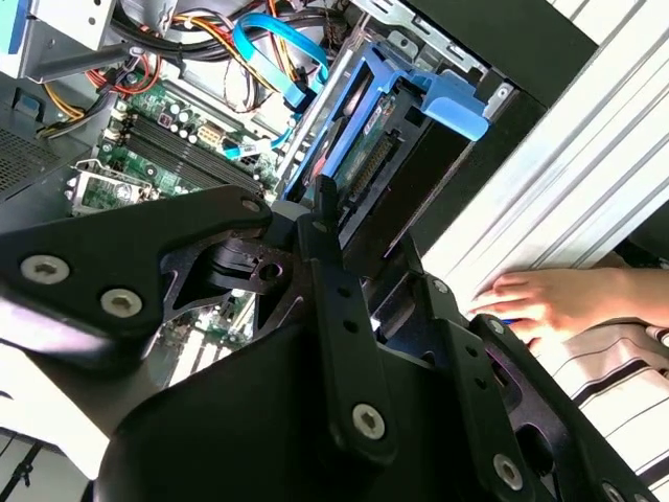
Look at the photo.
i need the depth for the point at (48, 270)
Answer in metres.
0.065m
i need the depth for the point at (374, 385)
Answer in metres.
0.072m
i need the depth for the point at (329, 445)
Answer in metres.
0.061m
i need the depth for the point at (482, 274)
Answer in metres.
0.480m
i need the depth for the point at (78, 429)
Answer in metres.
0.062m
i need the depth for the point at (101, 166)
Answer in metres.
0.381m
